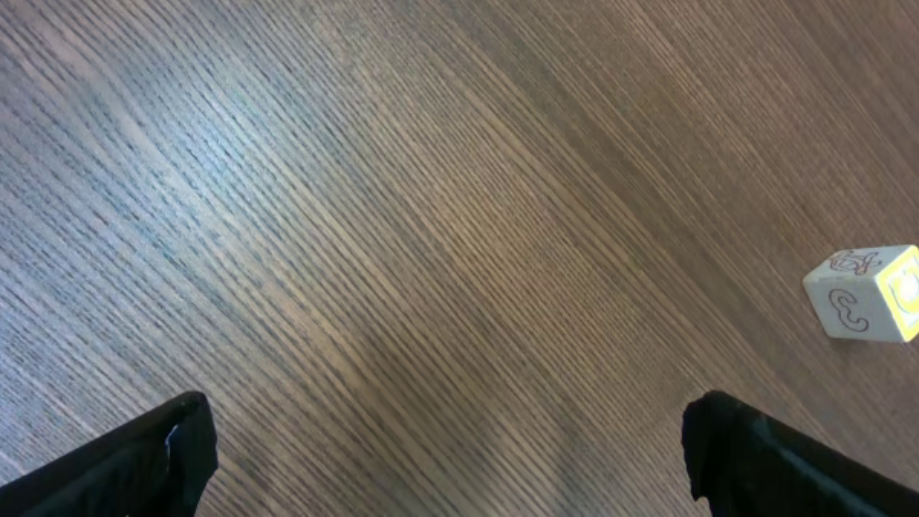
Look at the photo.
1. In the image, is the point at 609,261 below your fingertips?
no
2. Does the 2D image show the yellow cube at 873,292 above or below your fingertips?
above
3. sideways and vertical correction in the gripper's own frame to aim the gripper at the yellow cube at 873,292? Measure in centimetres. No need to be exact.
right by 17 and down by 3
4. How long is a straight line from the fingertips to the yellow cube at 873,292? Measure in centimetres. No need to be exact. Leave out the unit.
19
